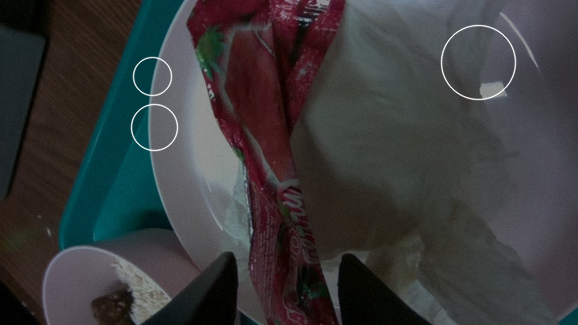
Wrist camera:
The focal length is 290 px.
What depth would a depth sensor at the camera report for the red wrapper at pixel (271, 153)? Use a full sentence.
The depth of the red wrapper at pixel (271, 153) is 4 inches.
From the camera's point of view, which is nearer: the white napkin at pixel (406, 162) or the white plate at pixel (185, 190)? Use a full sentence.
Depth-wise, of the white napkin at pixel (406, 162) and the white plate at pixel (185, 190), the nearer is the white napkin.
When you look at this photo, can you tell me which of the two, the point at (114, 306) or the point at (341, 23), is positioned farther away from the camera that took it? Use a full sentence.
In this photo, of the point at (114, 306) and the point at (341, 23), the more distant one is the point at (114, 306).
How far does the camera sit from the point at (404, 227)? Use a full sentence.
The z-distance from the camera to the point at (404, 227) is 5 inches.
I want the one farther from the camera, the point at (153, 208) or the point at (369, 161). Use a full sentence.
Of the point at (153, 208) and the point at (369, 161), the camera is farther from the point at (153, 208).
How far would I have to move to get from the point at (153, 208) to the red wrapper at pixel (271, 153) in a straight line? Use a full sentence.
A string stretched from the point at (153, 208) to the red wrapper at pixel (271, 153) would measure 5 inches.
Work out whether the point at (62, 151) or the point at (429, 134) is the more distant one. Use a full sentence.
From the camera's viewpoint, the farther of the point at (62, 151) and the point at (429, 134) is the point at (62, 151).
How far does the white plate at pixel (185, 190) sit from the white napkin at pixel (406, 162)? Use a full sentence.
distance from the white napkin at pixel (406, 162) to the white plate at pixel (185, 190) is roughly 4 inches
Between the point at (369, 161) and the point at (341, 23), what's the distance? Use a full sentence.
The distance separating the point at (369, 161) and the point at (341, 23) is roughly 2 inches.
